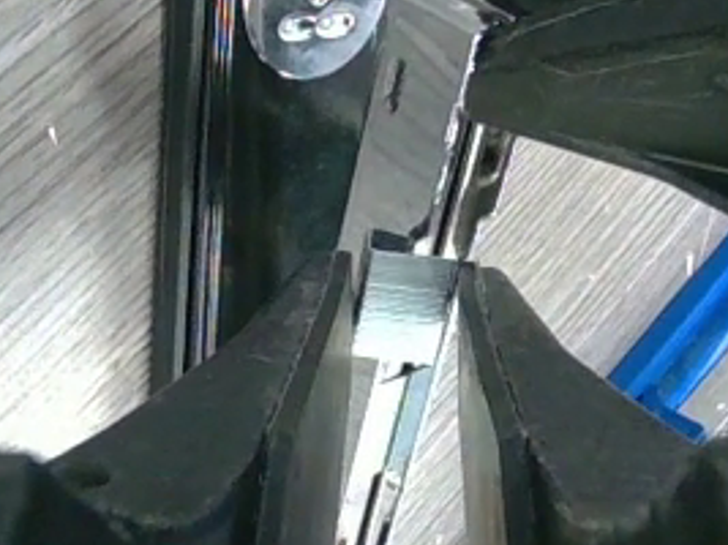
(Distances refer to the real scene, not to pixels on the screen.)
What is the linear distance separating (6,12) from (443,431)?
151mm

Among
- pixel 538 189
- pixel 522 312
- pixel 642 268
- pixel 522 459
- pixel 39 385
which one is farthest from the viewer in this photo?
pixel 642 268

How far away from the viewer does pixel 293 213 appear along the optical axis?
17.6 centimetres

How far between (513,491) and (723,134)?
6.7 cm

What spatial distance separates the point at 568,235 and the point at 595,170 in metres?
0.017

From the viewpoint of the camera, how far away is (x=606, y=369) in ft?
0.997

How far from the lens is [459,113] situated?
0.458ft

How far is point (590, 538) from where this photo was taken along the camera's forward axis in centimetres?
4.8

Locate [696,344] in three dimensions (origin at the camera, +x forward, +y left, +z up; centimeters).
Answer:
(31.4, -9.8, -2.1)

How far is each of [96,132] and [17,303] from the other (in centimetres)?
2.8

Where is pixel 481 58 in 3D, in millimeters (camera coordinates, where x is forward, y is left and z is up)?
(132, -15, 27)

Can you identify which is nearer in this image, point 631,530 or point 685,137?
point 631,530

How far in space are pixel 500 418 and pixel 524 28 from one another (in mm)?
56

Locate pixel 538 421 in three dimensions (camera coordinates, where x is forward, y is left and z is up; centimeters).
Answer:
(8.8, -1.4, -1.2)

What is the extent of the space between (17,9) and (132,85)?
2.2 cm

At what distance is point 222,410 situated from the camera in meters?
0.092

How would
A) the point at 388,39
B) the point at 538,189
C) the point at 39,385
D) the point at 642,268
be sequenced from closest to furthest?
1. the point at 388,39
2. the point at 39,385
3. the point at 538,189
4. the point at 642,268

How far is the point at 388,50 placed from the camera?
0.148 metres

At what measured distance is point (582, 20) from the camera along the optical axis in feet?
0.398

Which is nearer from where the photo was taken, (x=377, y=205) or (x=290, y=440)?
(x=290, y=440)

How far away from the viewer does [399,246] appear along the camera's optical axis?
15.6cm

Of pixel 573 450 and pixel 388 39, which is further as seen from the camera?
pixel 388 39

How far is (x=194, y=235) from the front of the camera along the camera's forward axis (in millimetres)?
171
